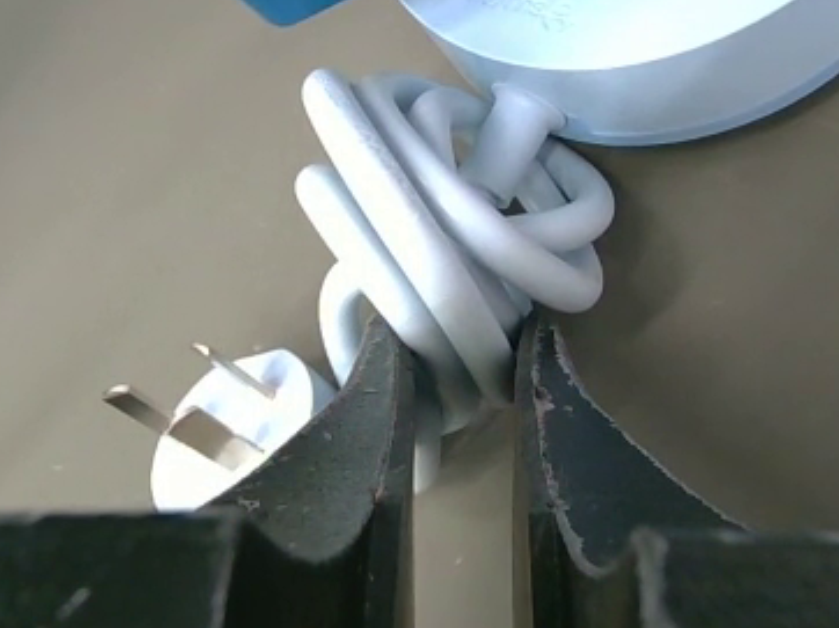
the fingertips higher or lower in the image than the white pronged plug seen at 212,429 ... higher
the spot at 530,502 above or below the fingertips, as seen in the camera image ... below
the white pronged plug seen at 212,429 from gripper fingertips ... 4.9 centimeters
